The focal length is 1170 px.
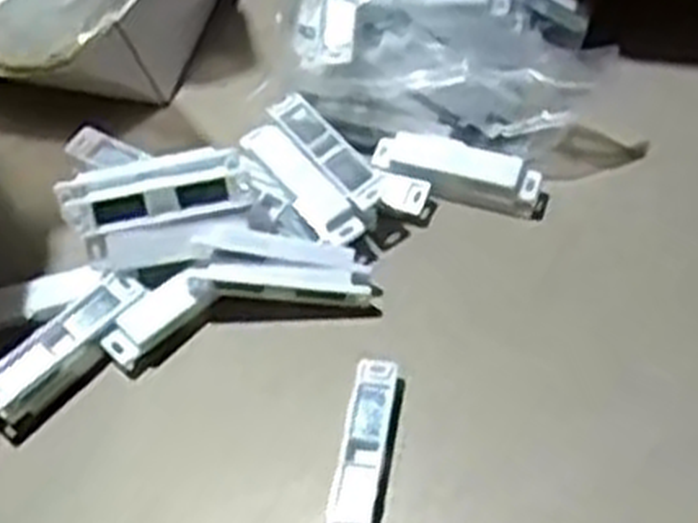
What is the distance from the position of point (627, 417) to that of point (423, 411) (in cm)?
10.1

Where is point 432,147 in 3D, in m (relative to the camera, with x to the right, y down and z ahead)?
(0.046, -0.062, 0.631)

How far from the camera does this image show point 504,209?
0.629 meters

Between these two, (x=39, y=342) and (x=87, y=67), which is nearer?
(x=39, y=342)

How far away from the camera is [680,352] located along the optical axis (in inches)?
22.62

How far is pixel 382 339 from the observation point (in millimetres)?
605

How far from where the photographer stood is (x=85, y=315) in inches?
23.85

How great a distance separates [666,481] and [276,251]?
222mm

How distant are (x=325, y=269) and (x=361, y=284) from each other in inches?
0.78

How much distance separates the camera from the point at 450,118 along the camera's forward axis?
0.647m

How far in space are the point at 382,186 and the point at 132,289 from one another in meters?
0.141

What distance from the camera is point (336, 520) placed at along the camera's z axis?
0.545 meters

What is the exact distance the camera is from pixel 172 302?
604 millimetres

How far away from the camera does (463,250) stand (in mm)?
623

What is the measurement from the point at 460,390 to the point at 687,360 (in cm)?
11.4

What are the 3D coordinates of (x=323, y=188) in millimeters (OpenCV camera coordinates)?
(-13, -39, 617)

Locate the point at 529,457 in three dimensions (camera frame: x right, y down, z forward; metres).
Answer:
(0.088, 0.095, 0.566)

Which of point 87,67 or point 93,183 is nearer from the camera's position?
point 93,183

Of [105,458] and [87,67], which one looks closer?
[105,458]

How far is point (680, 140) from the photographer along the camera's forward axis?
0.636 m

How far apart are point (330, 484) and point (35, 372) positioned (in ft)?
0.517
